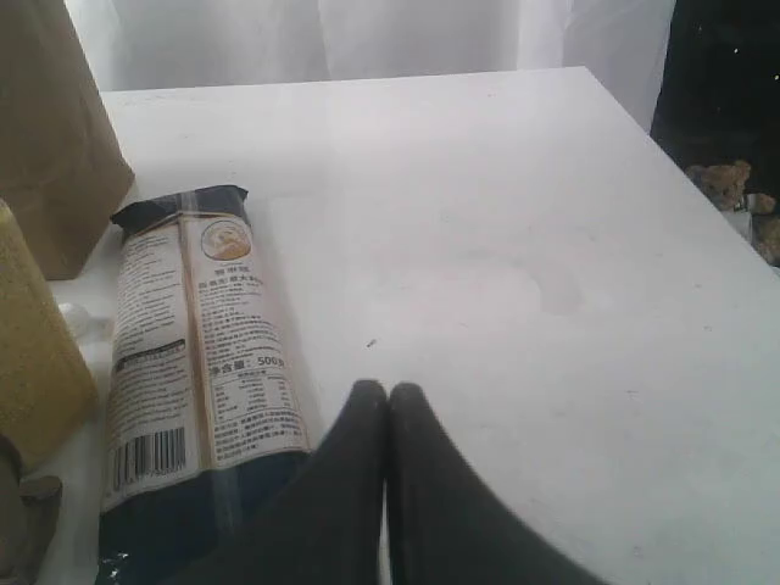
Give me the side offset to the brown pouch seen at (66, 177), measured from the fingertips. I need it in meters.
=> left by 0.210
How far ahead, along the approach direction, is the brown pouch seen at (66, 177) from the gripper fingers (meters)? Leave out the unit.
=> 0.298
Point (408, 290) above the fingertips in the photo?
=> yes
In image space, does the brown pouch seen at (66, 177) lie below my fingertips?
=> no
